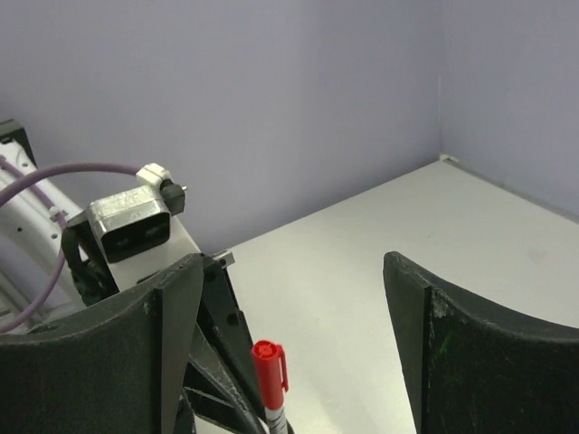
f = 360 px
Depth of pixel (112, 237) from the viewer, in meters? 0.200
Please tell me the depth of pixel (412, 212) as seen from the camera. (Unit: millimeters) 757
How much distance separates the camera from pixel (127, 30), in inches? 22.5
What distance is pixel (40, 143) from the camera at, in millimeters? 601
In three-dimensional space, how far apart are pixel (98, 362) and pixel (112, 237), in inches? 5.7
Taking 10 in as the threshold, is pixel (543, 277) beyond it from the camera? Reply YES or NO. YES
